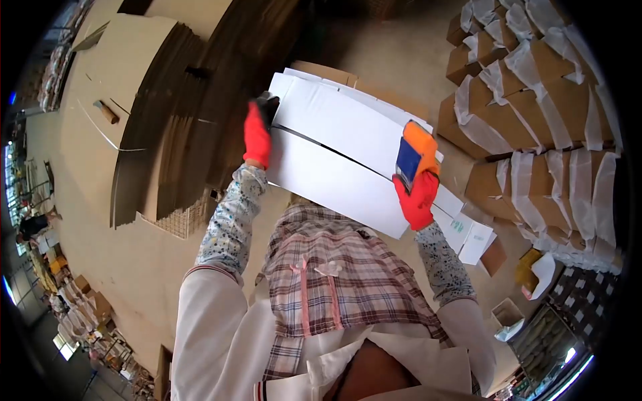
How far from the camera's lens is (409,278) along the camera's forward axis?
0.318 m

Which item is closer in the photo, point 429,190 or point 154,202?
point 429,190

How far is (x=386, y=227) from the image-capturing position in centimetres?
48.0

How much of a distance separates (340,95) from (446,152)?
1.226 m

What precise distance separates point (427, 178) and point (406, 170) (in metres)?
0.058

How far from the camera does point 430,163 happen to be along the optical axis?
34.5 cm

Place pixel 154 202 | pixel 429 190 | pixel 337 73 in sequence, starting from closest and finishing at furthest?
pixel 429 190
pixel 154 202
pixel 337 73

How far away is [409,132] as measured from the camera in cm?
32.7

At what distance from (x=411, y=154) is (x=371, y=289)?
24.4cm

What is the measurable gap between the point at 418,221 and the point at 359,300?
260 millimetres

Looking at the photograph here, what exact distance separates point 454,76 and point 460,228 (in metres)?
1.018

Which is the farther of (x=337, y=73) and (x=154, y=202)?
(x=337, y=73)

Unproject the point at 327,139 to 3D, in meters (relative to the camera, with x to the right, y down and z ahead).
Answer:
(0.028, -0.140, 0.423)

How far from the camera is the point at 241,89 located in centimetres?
78.7

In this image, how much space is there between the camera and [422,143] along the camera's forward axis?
30.6 centimetres

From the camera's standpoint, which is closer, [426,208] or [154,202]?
[426,208]

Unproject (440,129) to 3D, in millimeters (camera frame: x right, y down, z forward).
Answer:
(854, -510, 1130)

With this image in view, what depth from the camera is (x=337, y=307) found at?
21.9 centimetres

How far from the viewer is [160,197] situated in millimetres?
569

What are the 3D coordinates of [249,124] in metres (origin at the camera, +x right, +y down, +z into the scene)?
(-0.125, -0.158, 0.372)

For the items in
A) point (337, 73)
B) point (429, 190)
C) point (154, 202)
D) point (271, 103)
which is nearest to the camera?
point (429, 190)

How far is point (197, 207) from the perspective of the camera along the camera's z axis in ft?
3.959

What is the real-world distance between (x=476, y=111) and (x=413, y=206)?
0.863 meters
